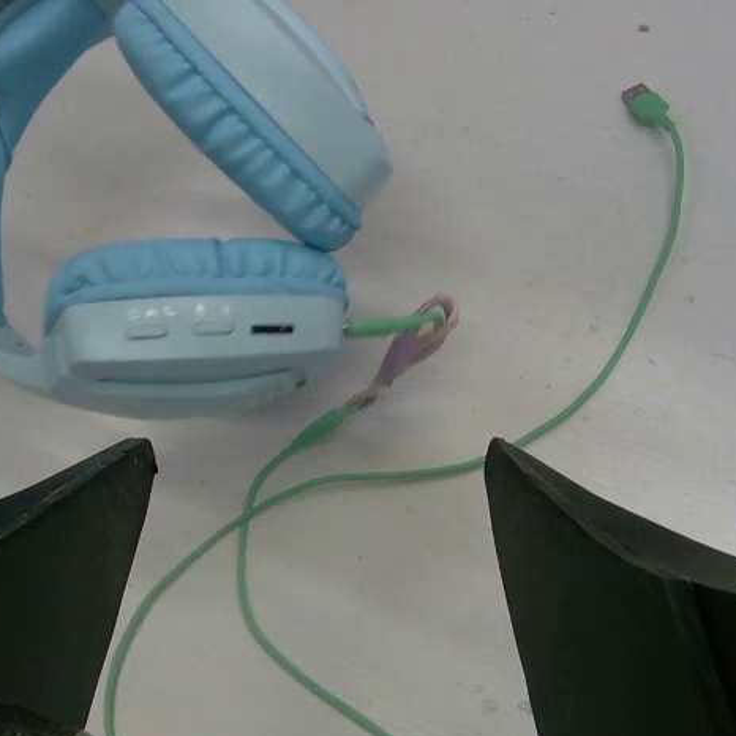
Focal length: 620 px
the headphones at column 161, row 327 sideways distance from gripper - 5.0 centimeters to the left.
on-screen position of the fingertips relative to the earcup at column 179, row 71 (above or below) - Below.
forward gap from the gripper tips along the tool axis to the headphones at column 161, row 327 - 5.2 centimeters.
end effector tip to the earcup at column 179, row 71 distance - 12.2 centimeters.
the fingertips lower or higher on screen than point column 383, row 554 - Higher.
